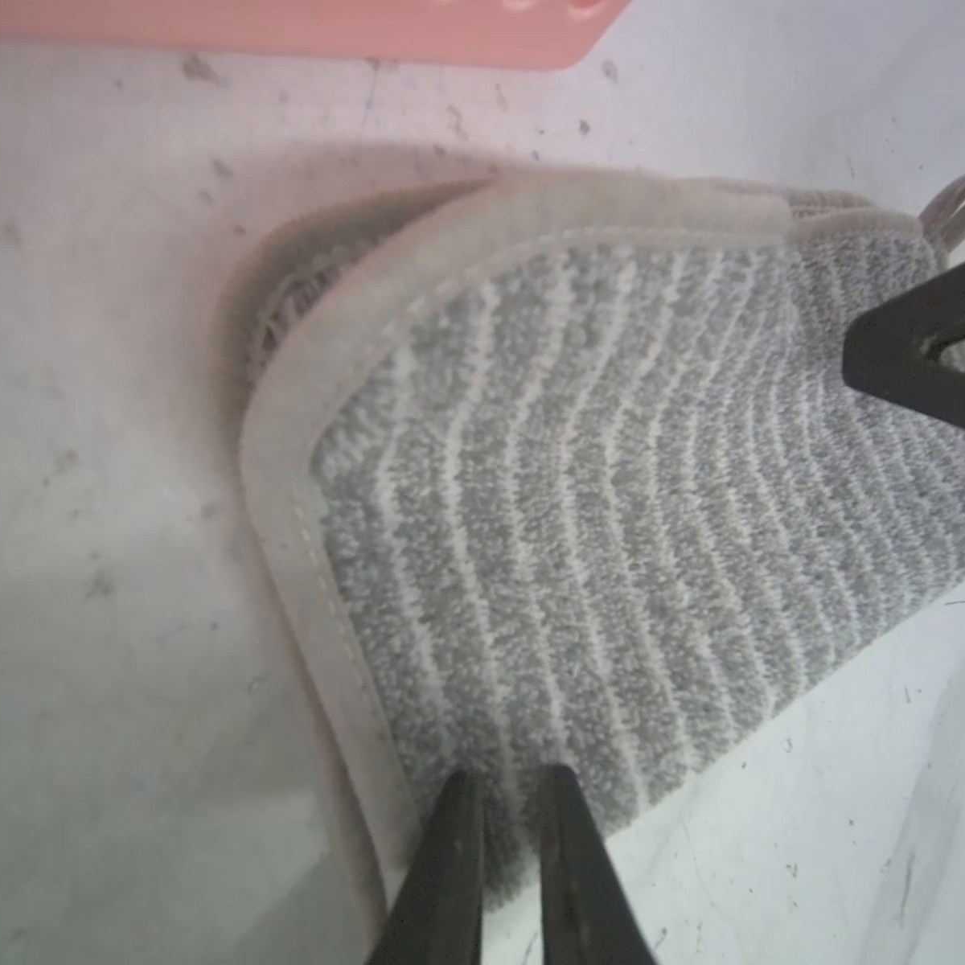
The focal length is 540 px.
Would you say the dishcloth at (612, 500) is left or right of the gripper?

Right

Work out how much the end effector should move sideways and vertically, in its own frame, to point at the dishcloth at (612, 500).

1.0 inches to the right and 1.5 inches up

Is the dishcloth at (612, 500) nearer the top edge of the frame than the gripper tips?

Yes

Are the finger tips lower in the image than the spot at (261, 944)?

No

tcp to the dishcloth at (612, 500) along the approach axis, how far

1.1 inches

